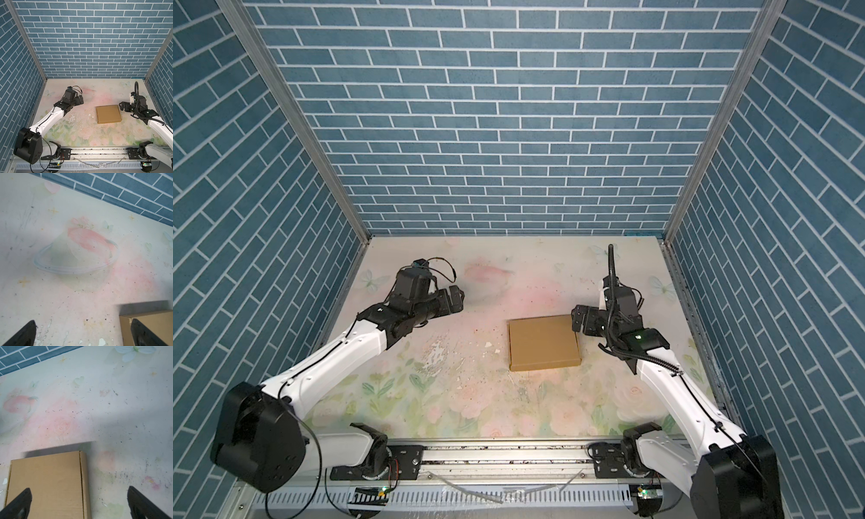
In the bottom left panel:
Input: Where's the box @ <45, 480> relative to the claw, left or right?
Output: Pretty sure it's left.
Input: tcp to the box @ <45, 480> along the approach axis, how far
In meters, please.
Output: Approximately 0.091 m.
